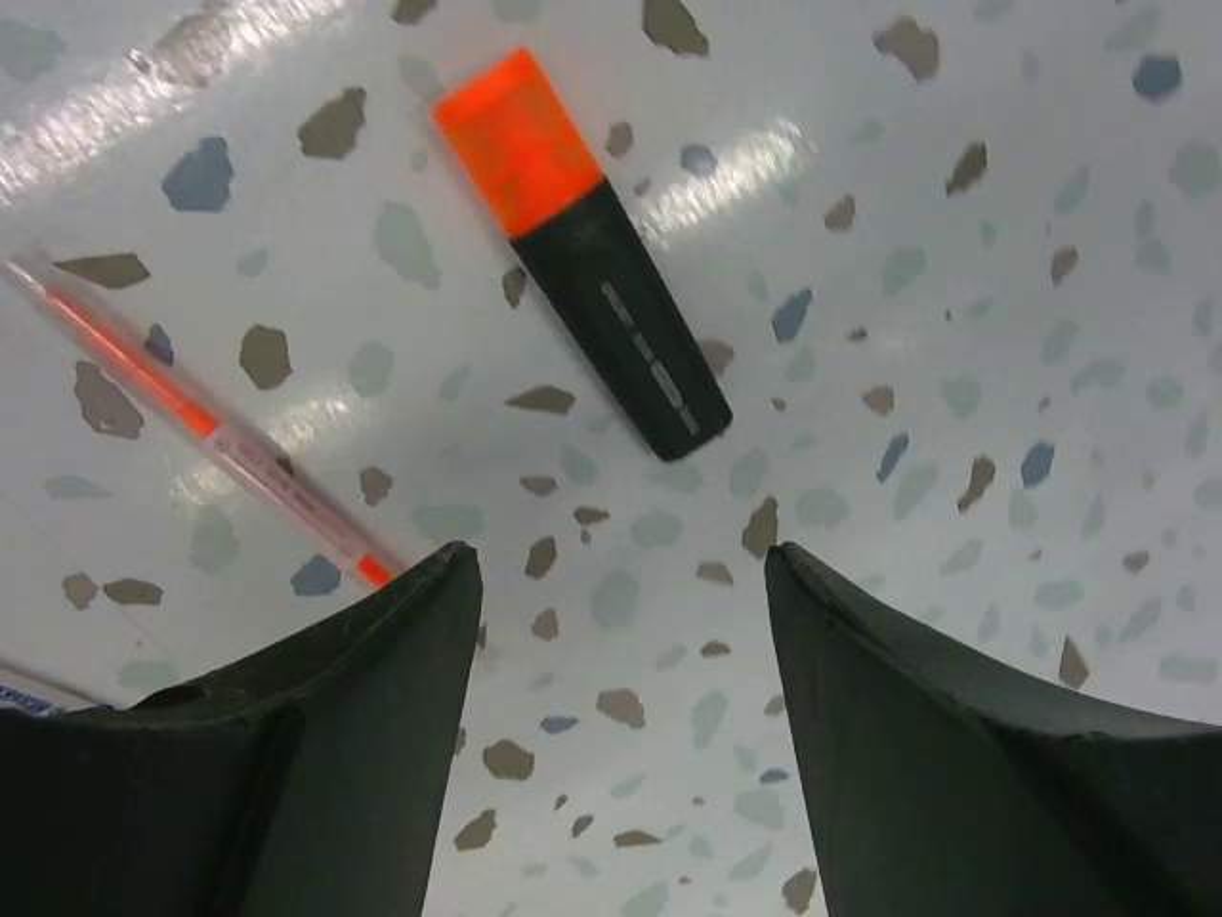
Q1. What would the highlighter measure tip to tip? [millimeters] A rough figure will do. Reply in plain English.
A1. It comes to about 104 mm.

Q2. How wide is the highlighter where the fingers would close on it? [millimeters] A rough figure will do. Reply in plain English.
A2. Best guess: 27 mm.

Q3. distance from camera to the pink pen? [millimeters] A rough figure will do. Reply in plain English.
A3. Its depth is about 174 mm.

